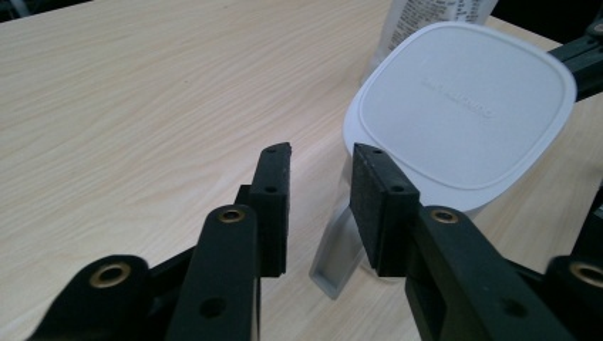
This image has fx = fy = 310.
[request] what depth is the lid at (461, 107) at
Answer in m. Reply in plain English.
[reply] The depth of the lid at (461, 107) is 0.143 m.
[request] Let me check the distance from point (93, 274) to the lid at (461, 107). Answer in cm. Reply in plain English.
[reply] Point (93, 274) and the lid at (461, 107) sit about 15.0 cm from each other.
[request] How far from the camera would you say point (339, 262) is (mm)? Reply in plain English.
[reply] The depth of point (339, 262) is 159 mm.
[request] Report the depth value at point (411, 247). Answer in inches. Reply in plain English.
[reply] In this image, the depth of point (411, 247) is roughly 3.2 in.
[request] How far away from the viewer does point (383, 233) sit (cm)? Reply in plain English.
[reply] Point (383, 233) appears at a camera distance of 8.3 cm.
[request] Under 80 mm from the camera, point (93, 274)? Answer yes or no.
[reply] Yes.
